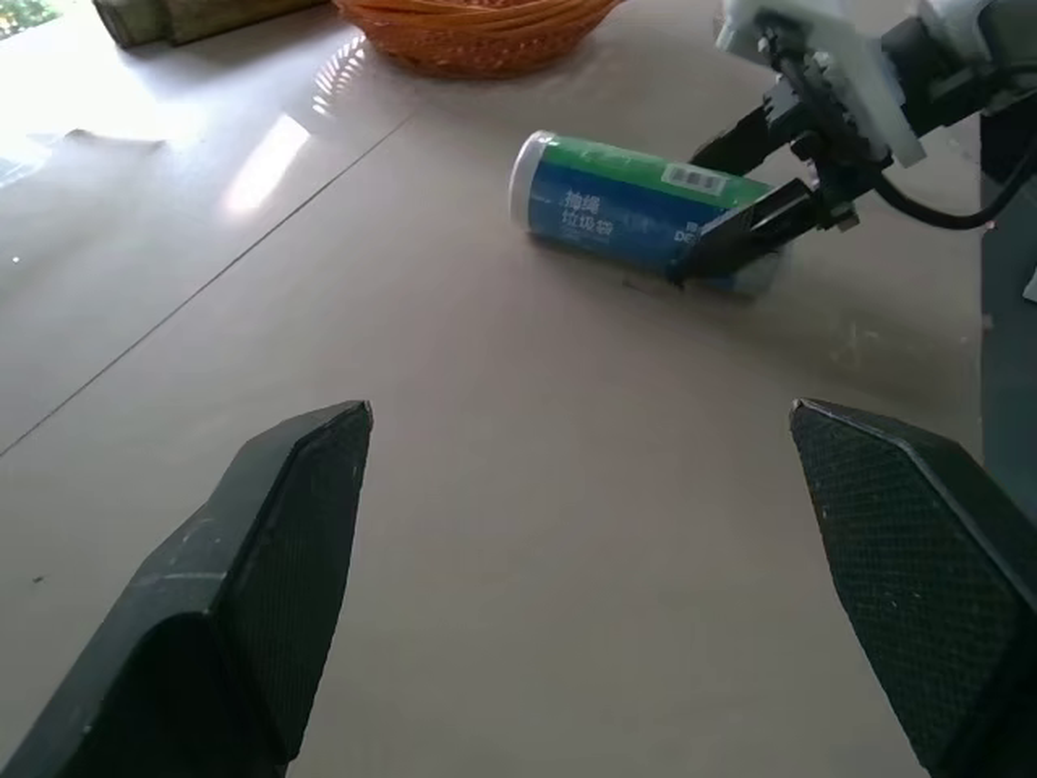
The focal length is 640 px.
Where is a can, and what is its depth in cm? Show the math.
Pixel: (627, 206)
Edge pixels: (621, 259), (647, 154)
Size in the image = √((647 − 621)² + (259 − 154)²) = 108 px
True size ≈ 5.5 cm
Distance from the camera = focal length × true size / size in the image = 640 × 5.5 / 108 = 32.6 cm
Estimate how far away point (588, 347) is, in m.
0.309
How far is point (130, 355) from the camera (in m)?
0.306
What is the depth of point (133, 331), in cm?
31.8
